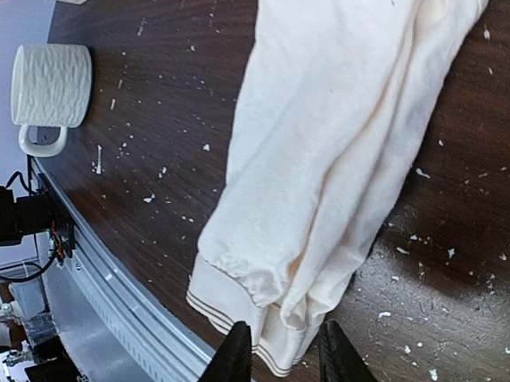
Query: To bring the mug to the cream cloth @ (x=360, y=38), should the robot move it toward the left or the right side of the image?
Result: Right
Query: Imagine the robot picked up the mug and placed it at the cream cloth @ (x=360, y=38). Would it have moved the object closer to the camera or farther from the camera?
Result: Closer
